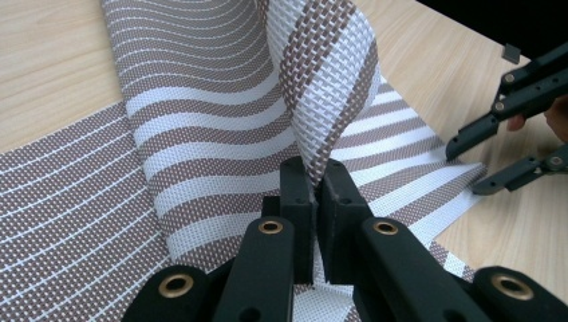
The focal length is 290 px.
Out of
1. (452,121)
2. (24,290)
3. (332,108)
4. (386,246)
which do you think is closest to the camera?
(386,246)

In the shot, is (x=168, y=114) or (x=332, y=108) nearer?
(x=332, y=108)

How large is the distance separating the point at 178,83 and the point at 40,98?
0.09 m

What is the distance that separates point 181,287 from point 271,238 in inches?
0.86

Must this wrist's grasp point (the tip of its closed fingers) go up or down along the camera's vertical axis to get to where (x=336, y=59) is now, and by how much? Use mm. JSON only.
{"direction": "up", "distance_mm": 36}

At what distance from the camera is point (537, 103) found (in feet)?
0.66

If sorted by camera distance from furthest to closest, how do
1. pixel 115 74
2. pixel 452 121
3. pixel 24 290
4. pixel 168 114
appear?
1. pixel 452 121
2. pixel 115 74
3. pixel 168 114
4. pixel 24 290

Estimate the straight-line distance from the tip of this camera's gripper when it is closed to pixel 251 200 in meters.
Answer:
0.06

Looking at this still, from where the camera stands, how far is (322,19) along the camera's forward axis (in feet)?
0.26

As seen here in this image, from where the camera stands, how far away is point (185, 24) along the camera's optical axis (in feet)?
0.87

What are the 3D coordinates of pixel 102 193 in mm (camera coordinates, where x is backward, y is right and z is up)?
(-155, -98, -17)

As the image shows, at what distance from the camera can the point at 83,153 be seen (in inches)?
6.56

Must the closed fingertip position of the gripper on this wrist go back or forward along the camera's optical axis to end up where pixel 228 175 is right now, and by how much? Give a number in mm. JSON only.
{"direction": "forward", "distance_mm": 58}

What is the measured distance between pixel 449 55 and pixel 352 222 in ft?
1.17

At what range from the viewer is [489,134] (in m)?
0.21

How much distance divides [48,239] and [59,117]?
0.272 ft

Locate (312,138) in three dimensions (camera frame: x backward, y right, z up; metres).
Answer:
(-0.092, 0.009, 0.007)

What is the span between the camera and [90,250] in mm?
138

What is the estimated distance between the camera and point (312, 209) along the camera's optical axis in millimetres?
83

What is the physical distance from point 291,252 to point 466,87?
33.2 cm

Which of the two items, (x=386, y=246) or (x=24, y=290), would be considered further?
(x=24, y=290)

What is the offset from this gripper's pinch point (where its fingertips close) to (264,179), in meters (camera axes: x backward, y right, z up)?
(-0.066, -0.022, -0.004)

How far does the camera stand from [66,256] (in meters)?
0.13

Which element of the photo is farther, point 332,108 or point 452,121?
point 452,121

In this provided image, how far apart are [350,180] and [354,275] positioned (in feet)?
0.10

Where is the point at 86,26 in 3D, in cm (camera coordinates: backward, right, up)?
(-23.6, -16.2, 11.1)

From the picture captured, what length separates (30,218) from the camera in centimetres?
13.8
